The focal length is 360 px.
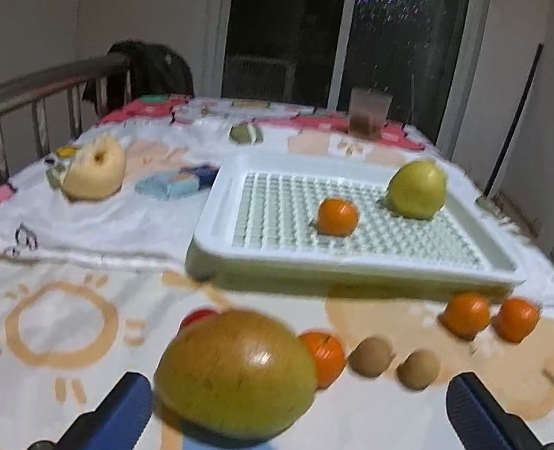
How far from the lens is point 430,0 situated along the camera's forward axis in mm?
1717

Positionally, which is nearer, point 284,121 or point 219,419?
point 219,419

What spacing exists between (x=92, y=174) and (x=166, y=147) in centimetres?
19.1

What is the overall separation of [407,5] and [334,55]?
57.5cm

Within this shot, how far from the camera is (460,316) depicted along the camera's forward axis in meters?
0.244

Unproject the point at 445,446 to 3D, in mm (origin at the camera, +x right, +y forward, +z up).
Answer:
(103, 168, -132)

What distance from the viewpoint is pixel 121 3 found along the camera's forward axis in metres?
1.781

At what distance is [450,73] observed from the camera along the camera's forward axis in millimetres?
1921

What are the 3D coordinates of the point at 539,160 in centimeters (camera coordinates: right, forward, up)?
(151.9, 165.4, 44.0)

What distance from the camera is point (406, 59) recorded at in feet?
6.345

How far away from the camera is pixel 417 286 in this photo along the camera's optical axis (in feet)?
0.967

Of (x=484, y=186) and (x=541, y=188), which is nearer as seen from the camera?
(x=541, y=188)

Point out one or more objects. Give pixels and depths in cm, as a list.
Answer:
- mango (238, 376): 14.6 cm
- cut pale fruit (94, 167): 36.5 cm
- tray (211, 216): 30.8 cm

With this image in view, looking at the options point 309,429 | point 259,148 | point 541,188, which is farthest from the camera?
point 541,188

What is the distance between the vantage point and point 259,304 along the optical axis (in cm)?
27.2

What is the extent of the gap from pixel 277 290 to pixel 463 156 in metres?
2.182

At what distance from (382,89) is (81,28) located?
2021 millimetres

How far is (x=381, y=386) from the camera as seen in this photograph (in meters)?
0.210
